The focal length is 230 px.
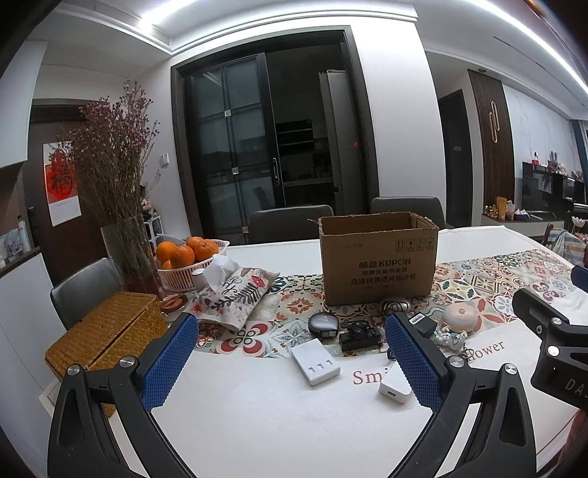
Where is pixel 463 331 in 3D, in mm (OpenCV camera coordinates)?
(283, 134, 274)

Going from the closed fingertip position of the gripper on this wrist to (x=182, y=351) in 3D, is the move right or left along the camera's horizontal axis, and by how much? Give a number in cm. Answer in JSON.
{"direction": "left", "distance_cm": 5.0}

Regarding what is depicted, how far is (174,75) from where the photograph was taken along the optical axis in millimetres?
1324

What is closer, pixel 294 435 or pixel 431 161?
pixel 294 435

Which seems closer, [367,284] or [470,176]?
[367,284]

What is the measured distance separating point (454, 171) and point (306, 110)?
97.01 inches

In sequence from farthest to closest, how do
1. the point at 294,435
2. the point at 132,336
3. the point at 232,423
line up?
the point at 132,336 → the point at 232,423 → the point at 294,435

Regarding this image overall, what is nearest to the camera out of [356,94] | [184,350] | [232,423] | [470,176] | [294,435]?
[184,350]

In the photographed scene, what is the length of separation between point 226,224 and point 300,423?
1827 mm

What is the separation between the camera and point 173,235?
1.854 meters

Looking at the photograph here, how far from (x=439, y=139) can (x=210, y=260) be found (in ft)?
5.787

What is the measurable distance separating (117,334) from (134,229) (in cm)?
26.0

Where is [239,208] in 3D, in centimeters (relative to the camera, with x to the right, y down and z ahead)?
(-43.0, -34.4, 182.6)

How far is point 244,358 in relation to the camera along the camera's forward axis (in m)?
0.334

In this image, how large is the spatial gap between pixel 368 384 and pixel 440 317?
0.201 m

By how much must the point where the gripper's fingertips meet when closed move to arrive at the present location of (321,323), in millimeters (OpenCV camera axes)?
(50, 88, 229)

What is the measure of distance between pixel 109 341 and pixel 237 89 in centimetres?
189.5

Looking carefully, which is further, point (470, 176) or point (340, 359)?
point (470, 176)

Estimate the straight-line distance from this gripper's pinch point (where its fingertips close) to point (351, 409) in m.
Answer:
0.203

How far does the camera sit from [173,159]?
161.1 centimetres

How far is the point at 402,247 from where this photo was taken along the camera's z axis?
371 millimetres

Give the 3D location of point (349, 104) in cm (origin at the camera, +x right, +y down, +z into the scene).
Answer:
(46.3, -116.1, 149.9)

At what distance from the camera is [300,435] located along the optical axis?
199 millimetres

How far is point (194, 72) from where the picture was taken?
140.5 centimetres

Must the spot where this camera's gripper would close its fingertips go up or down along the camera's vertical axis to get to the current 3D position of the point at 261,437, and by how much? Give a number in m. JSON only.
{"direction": "down", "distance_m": 0.188}

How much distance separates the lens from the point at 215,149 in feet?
5.449

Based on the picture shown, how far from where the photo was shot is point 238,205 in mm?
1818
